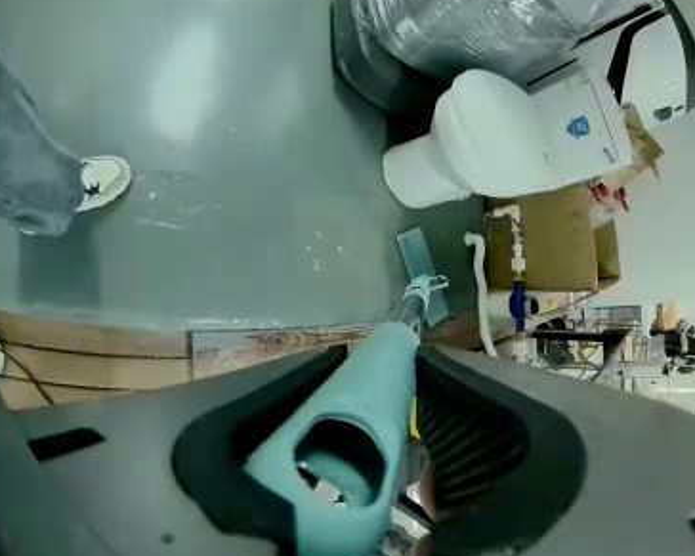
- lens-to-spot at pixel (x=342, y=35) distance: 88.3 centimetres.
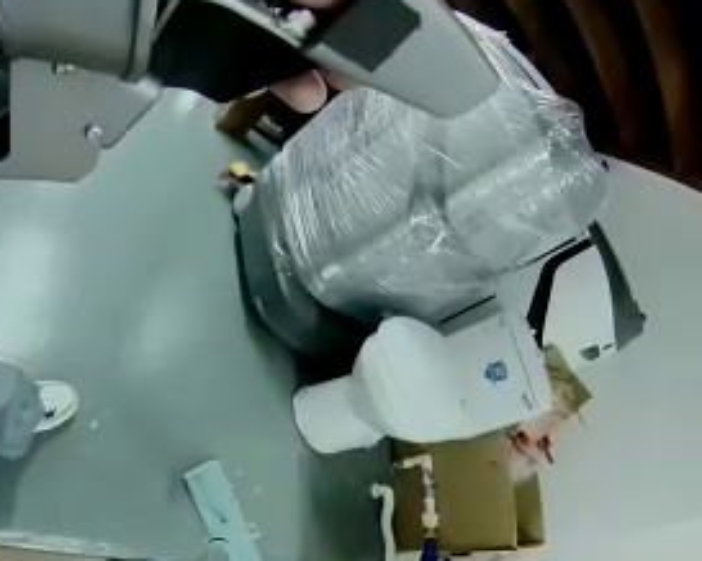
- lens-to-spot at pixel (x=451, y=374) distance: 155.4 centimetres.
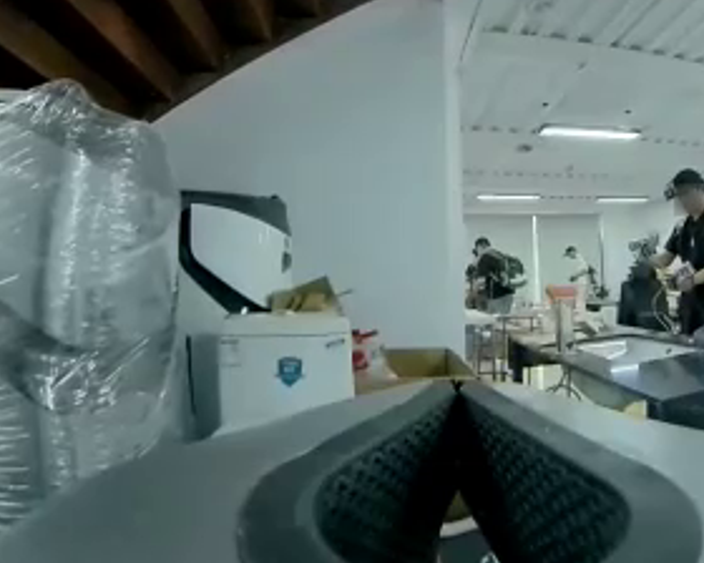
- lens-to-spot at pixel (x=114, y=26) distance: 148.9 centimetres.
